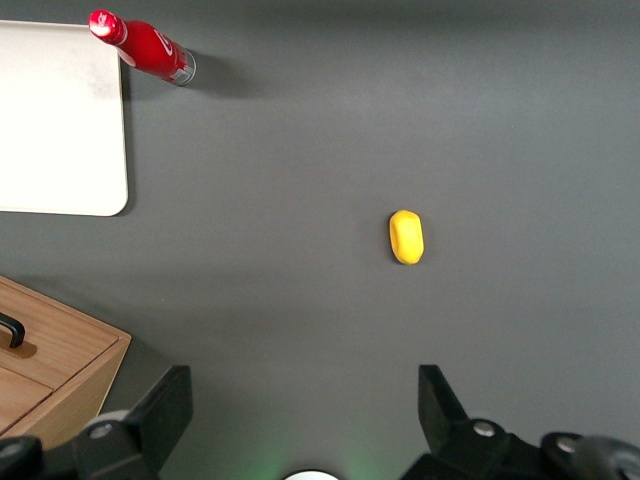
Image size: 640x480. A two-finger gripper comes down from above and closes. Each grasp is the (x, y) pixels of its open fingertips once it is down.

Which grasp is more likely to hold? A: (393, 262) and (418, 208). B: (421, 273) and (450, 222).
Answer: A

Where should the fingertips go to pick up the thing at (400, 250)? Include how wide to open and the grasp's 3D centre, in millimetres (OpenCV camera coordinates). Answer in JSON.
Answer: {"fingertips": [[383, 236], [425, 234]], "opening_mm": 64, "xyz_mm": [120, -7, 583]}

